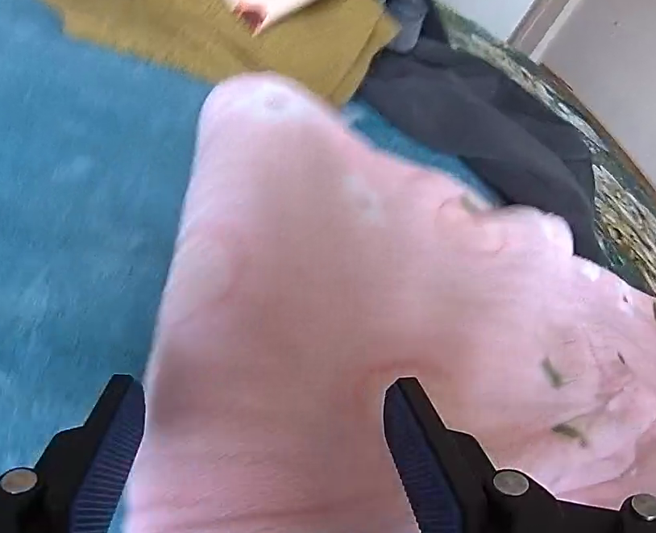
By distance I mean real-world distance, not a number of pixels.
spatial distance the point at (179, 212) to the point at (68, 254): 0.066 m.
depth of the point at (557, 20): 3.131 m.
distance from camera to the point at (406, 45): 0.463 m.
